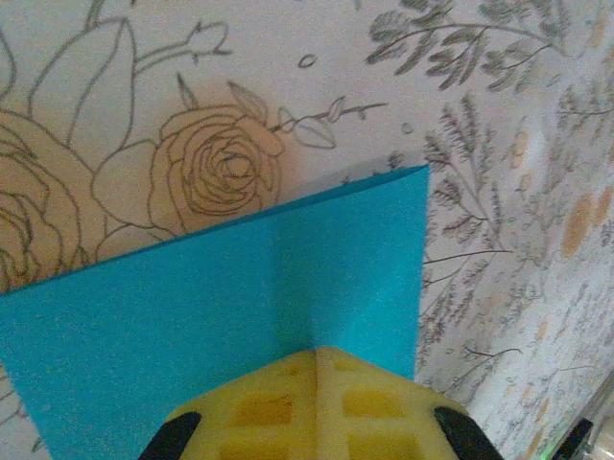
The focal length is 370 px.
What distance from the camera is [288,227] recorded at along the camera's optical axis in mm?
79

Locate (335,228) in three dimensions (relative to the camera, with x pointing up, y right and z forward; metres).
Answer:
(0.000, 0.006, 0.088)

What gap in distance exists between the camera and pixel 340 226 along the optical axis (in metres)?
0.089

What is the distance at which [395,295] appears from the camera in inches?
4.39

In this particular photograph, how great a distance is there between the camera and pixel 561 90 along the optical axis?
150 mm

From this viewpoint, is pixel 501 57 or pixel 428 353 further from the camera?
pixel 428 353

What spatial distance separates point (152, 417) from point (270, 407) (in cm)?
2.3

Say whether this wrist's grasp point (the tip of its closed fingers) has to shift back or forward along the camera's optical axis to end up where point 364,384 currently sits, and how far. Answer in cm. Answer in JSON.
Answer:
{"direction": "back", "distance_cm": 2.2}

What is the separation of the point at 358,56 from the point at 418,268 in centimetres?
6.5

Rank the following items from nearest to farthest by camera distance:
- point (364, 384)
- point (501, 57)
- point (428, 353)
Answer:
point (364, 384)
point (501, 57)
point (428, 353)

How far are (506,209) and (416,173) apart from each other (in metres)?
0.067

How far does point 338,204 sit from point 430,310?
68 mm

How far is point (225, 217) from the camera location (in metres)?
0.072

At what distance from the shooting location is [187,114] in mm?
62

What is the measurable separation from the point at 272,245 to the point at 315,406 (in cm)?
3.2

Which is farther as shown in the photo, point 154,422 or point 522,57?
point 522,57

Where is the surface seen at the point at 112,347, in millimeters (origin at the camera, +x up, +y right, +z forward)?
(-20, -34, 64)

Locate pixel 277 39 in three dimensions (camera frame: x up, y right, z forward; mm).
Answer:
(35, -6, 69)

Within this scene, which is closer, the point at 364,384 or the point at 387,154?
the point at 364,384

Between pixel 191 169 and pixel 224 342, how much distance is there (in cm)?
3.6

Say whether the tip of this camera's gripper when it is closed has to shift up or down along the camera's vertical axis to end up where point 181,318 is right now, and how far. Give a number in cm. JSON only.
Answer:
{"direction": "up", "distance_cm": 1.8}

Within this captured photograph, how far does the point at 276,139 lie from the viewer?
74mm

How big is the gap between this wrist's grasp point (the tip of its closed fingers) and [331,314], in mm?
13

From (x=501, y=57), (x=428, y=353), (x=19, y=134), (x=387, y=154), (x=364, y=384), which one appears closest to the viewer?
(x=19, y=134)

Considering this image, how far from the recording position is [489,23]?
0.107 metres

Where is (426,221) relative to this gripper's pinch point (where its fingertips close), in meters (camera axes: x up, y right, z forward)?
(0.037, 0.033, 0.018)

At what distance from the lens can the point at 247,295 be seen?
0.078m
